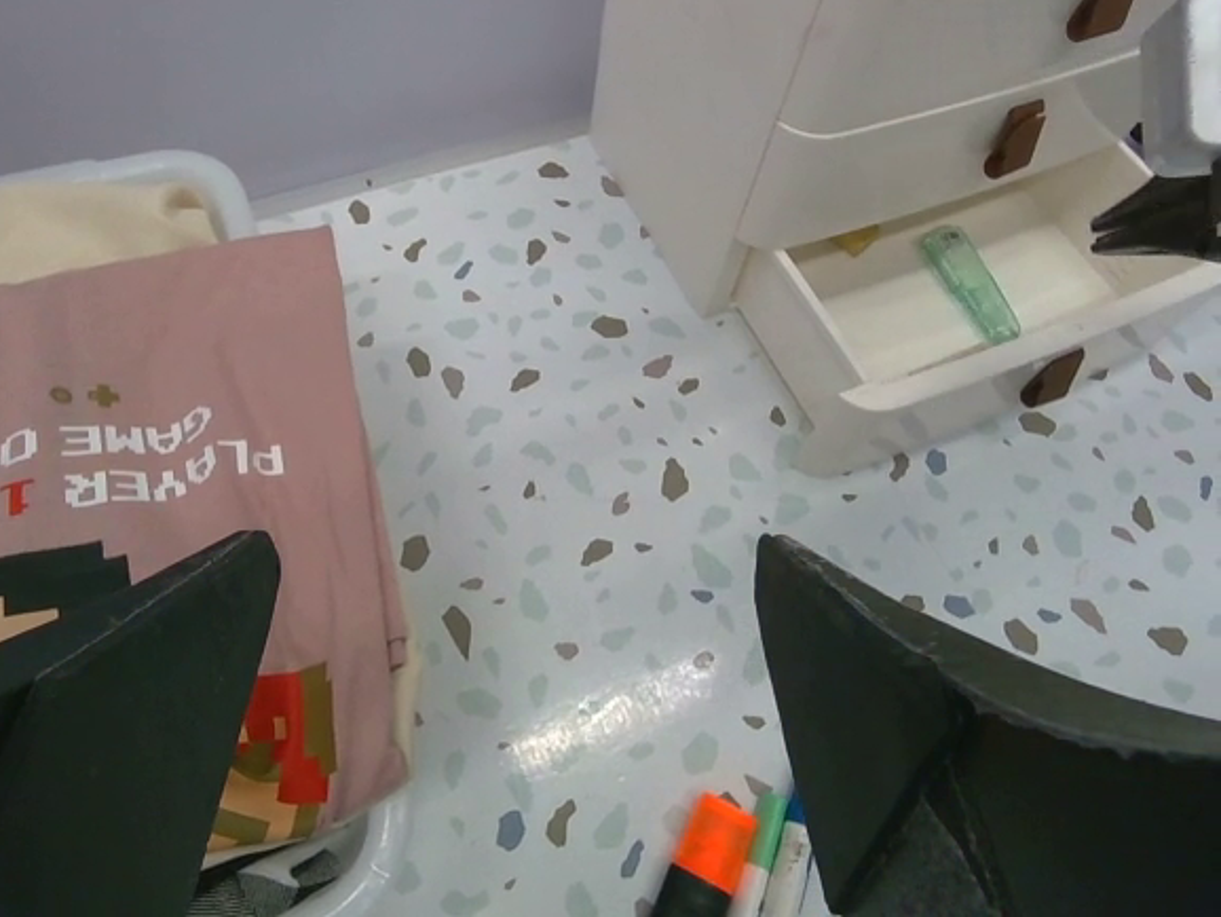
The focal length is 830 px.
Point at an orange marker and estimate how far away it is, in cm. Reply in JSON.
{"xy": [702, 880], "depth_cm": 33.5}
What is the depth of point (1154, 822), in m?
0.051
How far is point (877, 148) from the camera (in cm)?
37.4
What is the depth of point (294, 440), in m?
0.305
